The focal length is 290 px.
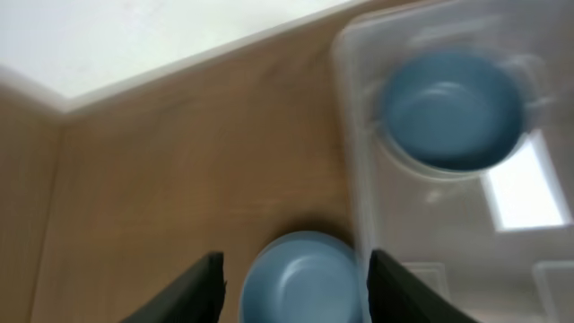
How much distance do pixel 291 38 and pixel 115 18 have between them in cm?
31.3

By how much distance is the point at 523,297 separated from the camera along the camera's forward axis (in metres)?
0.33

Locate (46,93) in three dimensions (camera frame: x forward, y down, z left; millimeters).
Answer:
(651, -154, 548)

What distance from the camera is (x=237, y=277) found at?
17.40 inches

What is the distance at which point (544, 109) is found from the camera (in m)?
0.39

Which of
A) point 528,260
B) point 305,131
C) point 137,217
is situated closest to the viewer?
point 528,260

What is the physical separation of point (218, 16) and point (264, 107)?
0.19m

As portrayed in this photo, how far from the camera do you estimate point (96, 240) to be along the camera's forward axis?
21.48 inches

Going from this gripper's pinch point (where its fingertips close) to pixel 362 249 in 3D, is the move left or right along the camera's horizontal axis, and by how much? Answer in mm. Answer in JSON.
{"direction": "right", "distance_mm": 104}

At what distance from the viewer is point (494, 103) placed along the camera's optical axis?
0.34 metres

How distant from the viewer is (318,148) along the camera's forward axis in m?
0.47

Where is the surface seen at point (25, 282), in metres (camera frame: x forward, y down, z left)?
(0.548, 0.228, 0.499)

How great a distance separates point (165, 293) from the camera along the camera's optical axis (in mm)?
69

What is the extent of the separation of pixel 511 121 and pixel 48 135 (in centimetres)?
85.8

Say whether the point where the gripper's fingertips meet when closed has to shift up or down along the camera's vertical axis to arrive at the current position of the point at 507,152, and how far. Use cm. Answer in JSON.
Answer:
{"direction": "up", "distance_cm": 4.5}

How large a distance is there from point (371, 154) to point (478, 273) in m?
0.20

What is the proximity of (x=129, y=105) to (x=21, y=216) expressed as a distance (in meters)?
0.30

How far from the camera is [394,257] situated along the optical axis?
1.270 ft

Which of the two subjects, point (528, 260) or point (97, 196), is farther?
point (97, 196)

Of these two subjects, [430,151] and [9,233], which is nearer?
[430,151]

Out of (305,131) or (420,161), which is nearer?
(420,161)

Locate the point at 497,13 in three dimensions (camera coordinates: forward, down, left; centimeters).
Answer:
(44.8, -23.1, -32.5)

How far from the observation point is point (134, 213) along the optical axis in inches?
21.17

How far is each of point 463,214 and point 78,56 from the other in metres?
0.72

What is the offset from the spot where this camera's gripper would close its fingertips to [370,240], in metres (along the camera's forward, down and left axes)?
(0.306, 0.075, -0.115)

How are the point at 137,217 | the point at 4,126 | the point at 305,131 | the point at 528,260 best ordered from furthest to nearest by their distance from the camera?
the point at 4,126
the point at 137,217
the point at 305,131
the point at 528,260

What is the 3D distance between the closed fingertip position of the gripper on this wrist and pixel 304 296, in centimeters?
34.5
